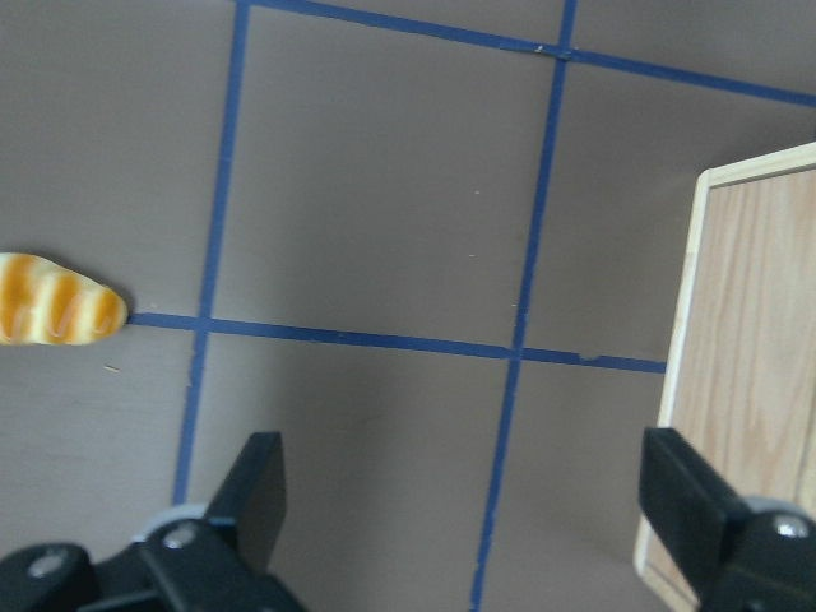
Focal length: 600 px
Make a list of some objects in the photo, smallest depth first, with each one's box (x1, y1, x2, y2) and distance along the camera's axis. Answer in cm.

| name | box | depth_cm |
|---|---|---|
| yellow and white toy | [0, 252, 127, 346] | 38.7 |
| wooden tray | [634, 143, 816, 611] | 41.0 |

